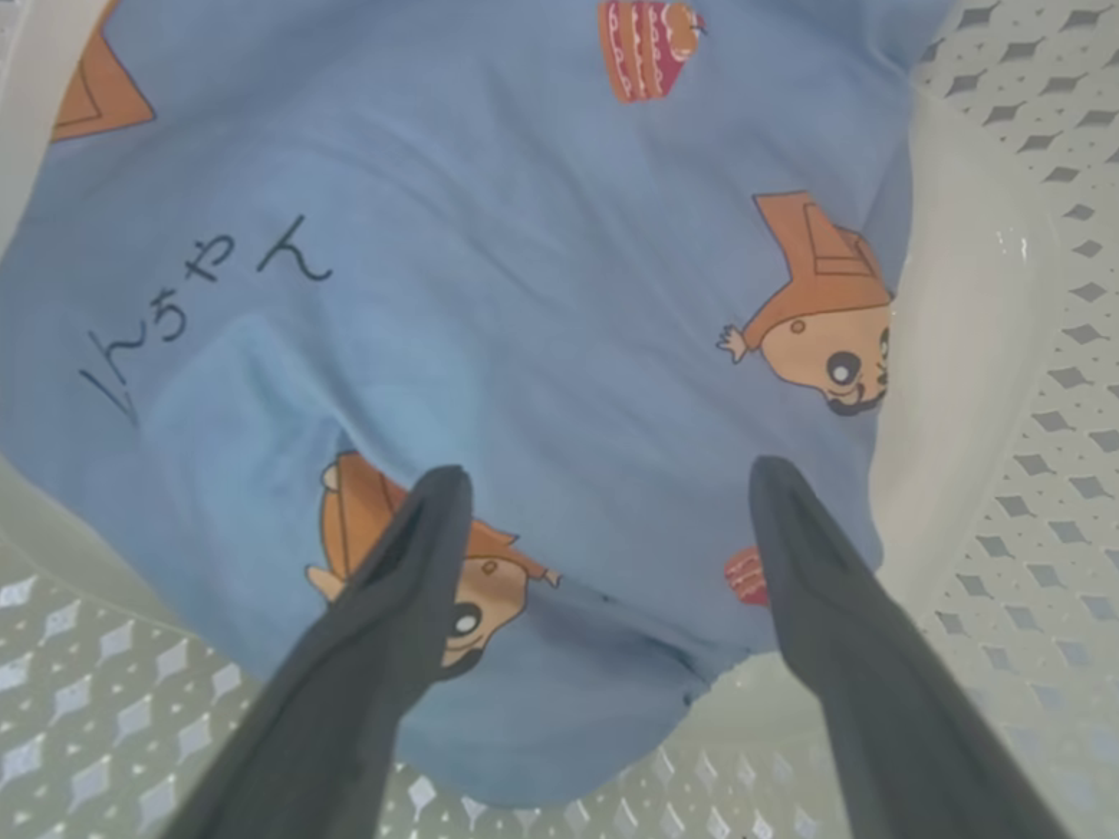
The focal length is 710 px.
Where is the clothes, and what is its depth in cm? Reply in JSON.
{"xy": [519, 214], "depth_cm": 11.9}
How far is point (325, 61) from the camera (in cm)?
11.9
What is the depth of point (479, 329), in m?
0.120
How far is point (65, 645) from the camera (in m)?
0.142
